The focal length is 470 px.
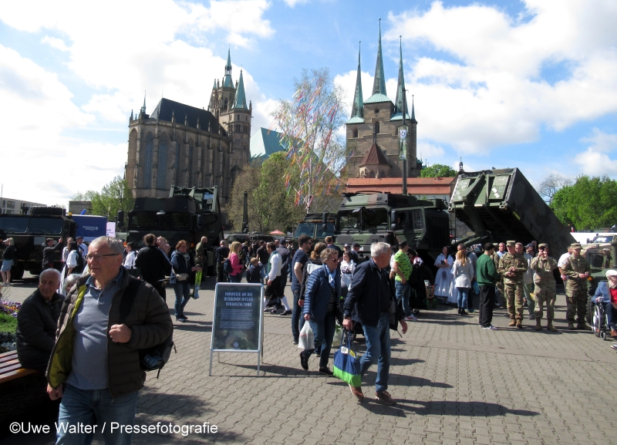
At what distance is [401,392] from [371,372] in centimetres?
102

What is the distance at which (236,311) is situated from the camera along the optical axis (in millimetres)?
6504

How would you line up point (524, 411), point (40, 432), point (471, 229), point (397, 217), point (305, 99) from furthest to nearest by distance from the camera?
point (305, 99)
point (471, 229)
point (397, 217)
point (524, 411)
point (40, 432)

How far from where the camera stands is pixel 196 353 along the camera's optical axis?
721cm

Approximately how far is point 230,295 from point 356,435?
289cm

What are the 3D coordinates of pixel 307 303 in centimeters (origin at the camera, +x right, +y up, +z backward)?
(-2, -106, -613)

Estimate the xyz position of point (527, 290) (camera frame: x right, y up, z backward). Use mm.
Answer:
(5001, -1552, -10688)

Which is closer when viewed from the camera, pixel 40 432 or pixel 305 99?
pixel 40 432

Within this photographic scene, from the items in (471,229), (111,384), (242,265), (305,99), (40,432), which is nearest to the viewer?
(111,384)

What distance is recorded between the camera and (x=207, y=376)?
6.00 metres

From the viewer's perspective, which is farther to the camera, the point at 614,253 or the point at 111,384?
the point at 614,253

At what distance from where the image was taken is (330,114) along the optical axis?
36.4m

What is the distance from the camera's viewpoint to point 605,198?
61.8 metres

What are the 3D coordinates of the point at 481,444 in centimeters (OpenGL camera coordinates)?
(152, -196, -411)

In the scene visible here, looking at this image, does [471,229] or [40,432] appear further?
[471,229]

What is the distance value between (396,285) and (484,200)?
6209mm

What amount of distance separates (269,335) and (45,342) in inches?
201

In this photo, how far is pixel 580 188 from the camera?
210 ft

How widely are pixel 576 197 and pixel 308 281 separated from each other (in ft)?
226

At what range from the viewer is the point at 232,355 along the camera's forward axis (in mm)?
7367

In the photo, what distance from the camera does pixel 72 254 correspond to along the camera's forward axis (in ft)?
41.4

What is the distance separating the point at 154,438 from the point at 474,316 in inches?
371

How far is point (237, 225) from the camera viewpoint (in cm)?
5462
